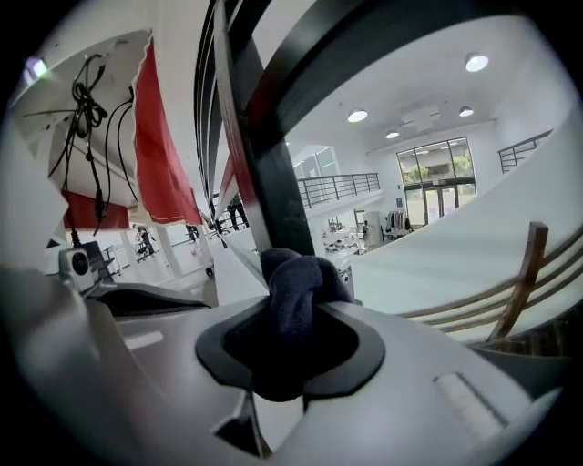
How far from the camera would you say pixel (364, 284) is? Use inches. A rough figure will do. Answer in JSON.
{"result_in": 71}

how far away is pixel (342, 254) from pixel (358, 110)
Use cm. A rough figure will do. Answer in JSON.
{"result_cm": 407}

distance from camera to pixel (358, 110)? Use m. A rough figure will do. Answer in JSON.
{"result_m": 2.31}

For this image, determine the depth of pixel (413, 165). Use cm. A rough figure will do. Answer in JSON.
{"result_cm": 466}

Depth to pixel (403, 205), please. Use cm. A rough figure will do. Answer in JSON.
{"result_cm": 546}

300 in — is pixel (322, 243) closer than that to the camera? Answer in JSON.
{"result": true}

